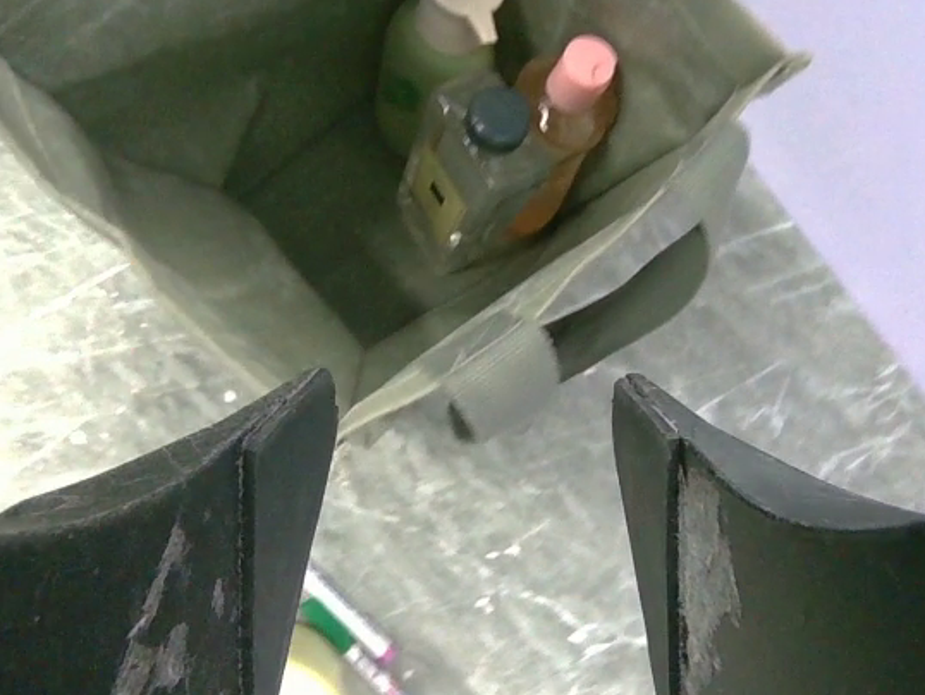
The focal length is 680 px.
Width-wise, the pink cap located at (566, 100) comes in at 3.0 cm.
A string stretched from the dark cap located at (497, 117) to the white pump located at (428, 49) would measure 8.4 cm.
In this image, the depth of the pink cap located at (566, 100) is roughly 37.3 cm.
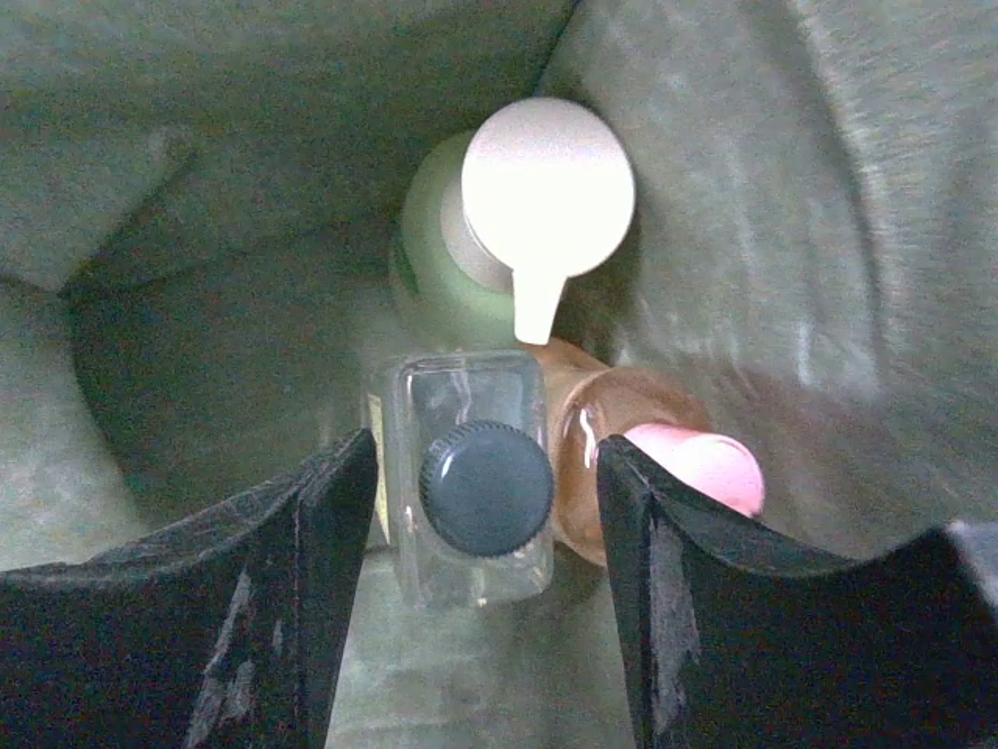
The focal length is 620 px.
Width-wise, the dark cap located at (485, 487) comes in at 3.6 cm.
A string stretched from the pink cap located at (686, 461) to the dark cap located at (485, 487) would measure 5.2 cm.
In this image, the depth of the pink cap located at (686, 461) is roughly 15.1 cm.
